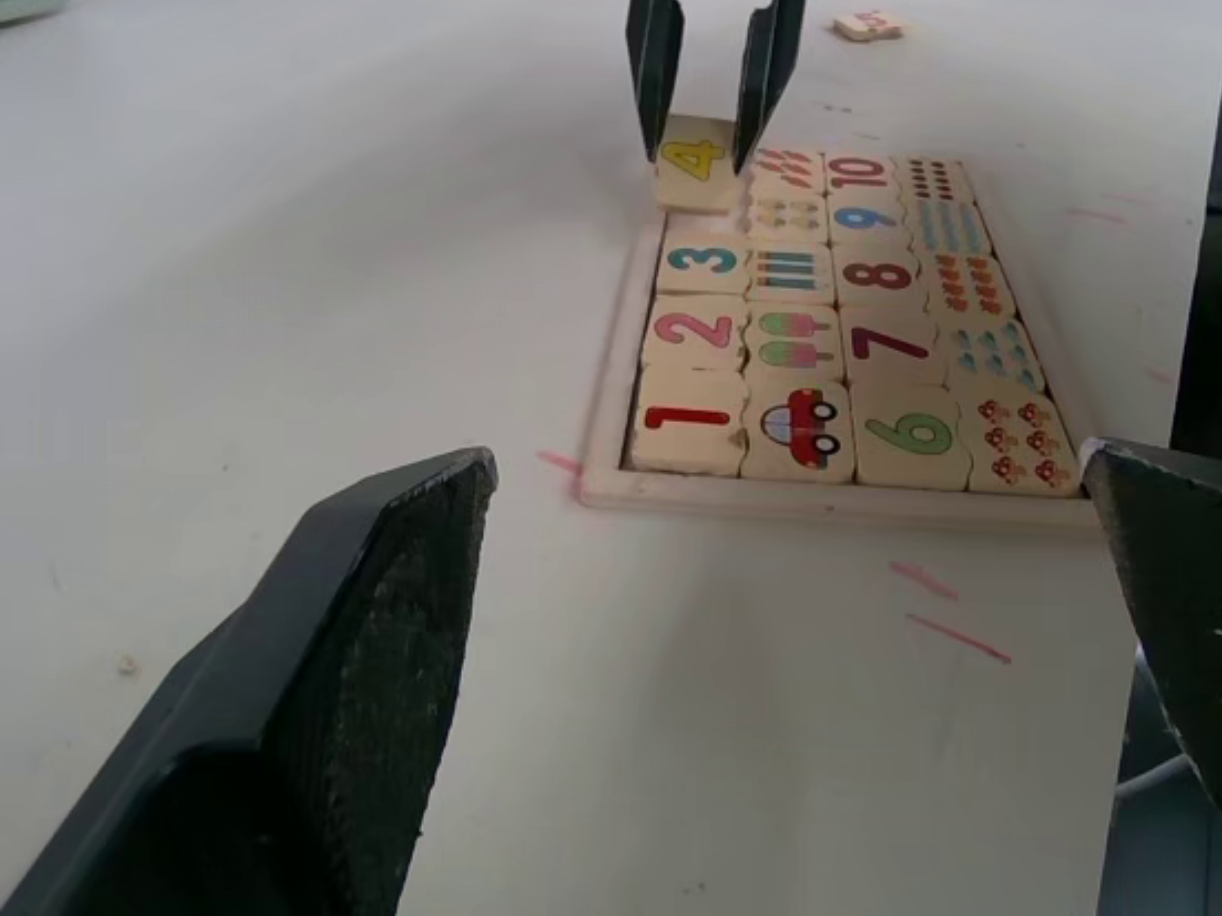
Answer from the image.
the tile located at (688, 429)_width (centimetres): 2.7
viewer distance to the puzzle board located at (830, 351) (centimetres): 24.5
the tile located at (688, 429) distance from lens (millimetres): 215
